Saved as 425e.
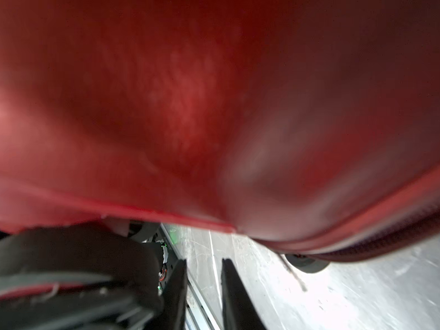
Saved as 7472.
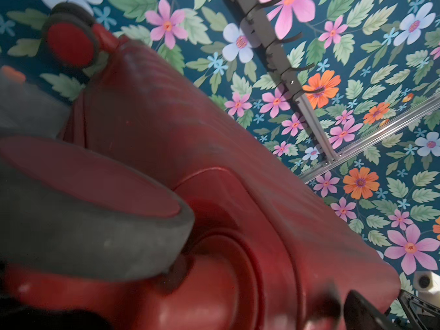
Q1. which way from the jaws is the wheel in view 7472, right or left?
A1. left

